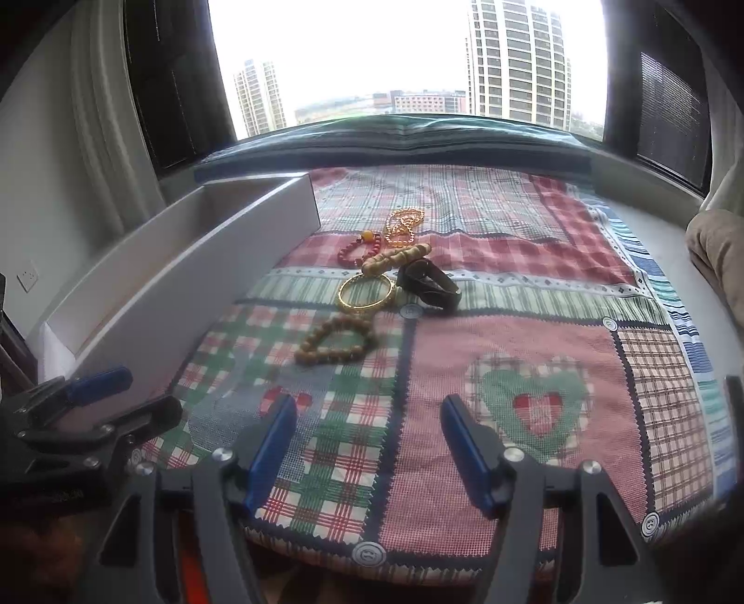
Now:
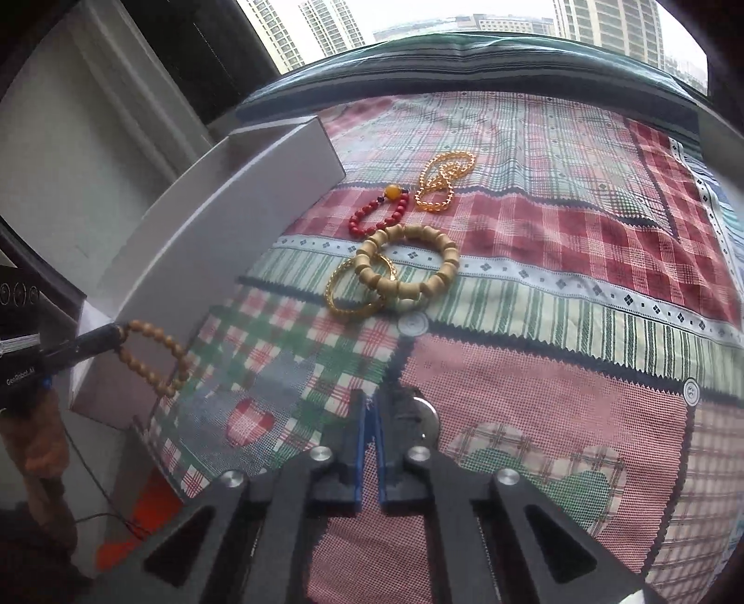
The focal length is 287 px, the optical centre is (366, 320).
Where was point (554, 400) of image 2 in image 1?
[520, 337]
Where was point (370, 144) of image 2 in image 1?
[334, 205]
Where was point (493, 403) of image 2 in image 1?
[483, 343]
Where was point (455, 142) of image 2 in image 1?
[404, 203]
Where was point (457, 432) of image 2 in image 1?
[467, 364]
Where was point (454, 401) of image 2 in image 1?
[456, 348]
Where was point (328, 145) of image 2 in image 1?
[313, 199]
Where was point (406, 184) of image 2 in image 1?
[375, 231]
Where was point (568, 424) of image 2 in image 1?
[536, 347]
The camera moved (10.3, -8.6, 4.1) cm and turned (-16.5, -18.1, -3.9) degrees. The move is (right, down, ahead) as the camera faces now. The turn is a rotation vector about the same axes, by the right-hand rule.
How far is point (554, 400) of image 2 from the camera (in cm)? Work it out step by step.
In image 1: (520, 337)
Lens distortion: too large to triangulate
Estimated depth ≈ 14.8 cm
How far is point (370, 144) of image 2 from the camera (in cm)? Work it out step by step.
In image 1: (334, 205)
Lens distortion: too large to triangulate
Estimated depth ≈ 38.4 cm
